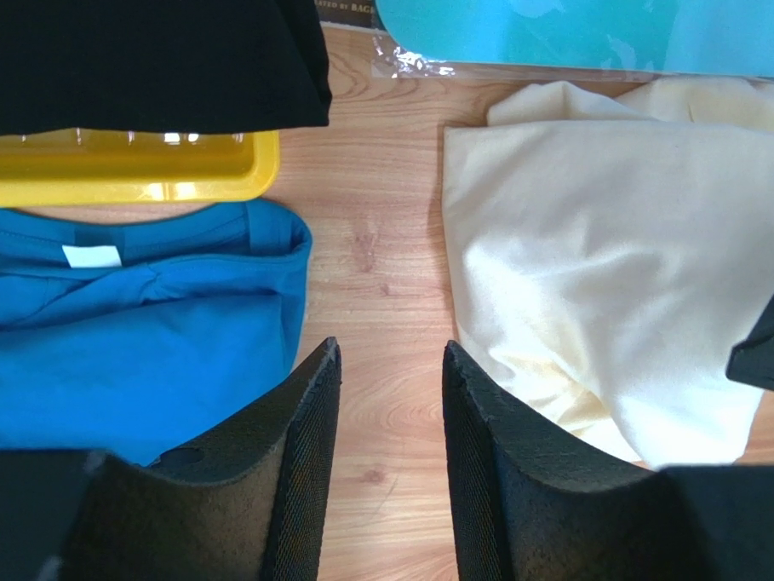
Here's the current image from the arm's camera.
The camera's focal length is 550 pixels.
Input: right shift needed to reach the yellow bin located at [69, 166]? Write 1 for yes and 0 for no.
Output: 0
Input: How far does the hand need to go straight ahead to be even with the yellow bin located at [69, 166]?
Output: around 11.7 cm
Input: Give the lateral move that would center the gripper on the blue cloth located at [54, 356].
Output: left: 17.6 cm
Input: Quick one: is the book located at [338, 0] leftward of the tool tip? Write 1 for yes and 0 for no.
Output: 1
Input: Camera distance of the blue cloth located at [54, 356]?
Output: around 28.5 cm
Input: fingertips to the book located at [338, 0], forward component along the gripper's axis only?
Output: around 21.0 cm
